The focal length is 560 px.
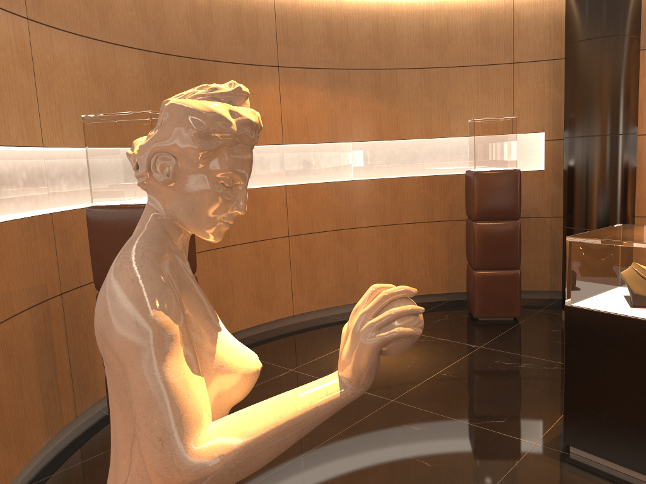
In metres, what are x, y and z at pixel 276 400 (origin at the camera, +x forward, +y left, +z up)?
(0.82, 0.07, -0.23)

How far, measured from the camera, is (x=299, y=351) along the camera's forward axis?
5.01m

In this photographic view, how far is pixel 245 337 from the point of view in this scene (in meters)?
5.48

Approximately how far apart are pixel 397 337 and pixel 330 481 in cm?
245

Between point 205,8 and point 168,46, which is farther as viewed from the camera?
point 205,8

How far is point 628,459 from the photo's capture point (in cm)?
284

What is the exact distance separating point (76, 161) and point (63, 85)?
0.49 metres

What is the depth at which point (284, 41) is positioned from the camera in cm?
544

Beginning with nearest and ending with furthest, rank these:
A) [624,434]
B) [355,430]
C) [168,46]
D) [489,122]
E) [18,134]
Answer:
1. [624,434]
2. [18,134]
3. [355,430]
4. [168,46]
5. [489,122]

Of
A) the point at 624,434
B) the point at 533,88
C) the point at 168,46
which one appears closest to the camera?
the point at 624,434

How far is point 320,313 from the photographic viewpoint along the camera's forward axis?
6.04 m

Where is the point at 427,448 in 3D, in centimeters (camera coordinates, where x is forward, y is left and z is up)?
(325, -61, -120)

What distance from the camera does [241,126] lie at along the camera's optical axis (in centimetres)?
92

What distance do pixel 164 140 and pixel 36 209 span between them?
2834 millimetres

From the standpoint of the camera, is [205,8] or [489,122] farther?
[489,122]

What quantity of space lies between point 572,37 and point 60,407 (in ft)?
16.5

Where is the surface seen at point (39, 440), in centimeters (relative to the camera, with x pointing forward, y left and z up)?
(324, 164, -115)

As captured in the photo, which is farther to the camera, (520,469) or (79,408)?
(79,408)

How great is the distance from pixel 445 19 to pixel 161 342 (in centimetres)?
594

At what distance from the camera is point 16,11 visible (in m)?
3.19

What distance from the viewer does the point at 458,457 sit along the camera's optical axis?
10.3 ft

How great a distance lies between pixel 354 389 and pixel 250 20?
4956mm

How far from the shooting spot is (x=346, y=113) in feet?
19.2
